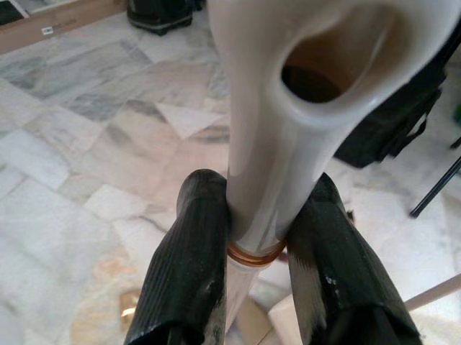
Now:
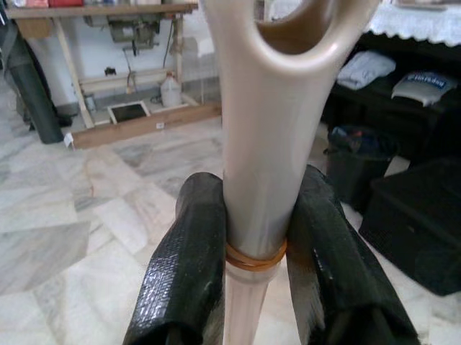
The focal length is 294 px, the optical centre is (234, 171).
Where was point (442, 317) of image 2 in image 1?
[362, 186]
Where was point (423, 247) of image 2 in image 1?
hidden
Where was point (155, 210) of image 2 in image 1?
[69, 136]
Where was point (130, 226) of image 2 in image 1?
[43, 159]
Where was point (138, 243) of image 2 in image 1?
[59, 176]
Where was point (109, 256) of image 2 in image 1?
[26, 197]
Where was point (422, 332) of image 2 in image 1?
[346, 202]
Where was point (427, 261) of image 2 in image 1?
[351, 140]
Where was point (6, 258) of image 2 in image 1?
out of view
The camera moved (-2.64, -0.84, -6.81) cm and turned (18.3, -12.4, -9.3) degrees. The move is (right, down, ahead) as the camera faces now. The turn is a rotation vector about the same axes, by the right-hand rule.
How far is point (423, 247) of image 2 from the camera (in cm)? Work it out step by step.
Same point in image 1: hidden, so can't triangulate
Depth ≈ 88.5 cm
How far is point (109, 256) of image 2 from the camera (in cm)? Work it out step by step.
Same point in image 1: (26, 197)
Lens distortion: small
With the camera's turn undone = (26, 197) rotated by (-18.3, 12.4, 9.3) degrees = (92, 260)
Shift in x = 92 - 109 = -17 px
Pixels from centre = 92 - 234 = -142 px
Depth = (focal length × move right - pixels from centre × move ahead) / shift = (294 × (-2.64) - (-142) × (-6.81)) / (-17) = (-776.16 - 967.02) / (-17) = -1743.18 / (-17) = 102.5 cm
